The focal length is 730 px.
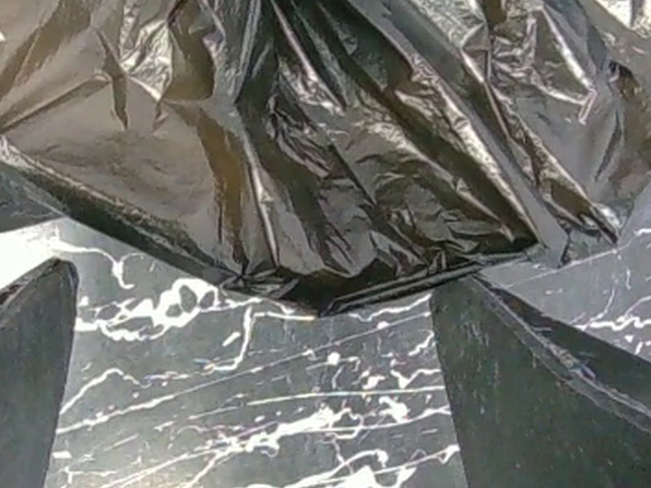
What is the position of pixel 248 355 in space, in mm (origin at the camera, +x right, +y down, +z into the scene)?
(-46, 65, 433)

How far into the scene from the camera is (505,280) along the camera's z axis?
1.579 feet

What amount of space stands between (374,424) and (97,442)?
0.168 metres

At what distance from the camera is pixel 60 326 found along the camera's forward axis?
137 millimetres

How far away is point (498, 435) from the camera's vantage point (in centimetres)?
11.3

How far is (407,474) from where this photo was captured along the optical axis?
18.70 inches

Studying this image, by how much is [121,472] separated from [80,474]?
23mm

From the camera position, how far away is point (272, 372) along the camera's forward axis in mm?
439

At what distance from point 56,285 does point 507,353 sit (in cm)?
8.0

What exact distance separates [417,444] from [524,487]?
38.4 centimetres

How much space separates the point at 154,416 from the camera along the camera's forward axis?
1.377 feet

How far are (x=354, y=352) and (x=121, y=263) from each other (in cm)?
15.2

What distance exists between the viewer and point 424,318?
0.465 meters

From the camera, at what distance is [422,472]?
478mm

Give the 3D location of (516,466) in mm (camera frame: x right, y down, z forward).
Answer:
(26, 31, 106)

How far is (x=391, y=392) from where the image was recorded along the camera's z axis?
465 millimetres

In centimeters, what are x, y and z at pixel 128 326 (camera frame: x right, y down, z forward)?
(-11.2, 4.6, 40.9)
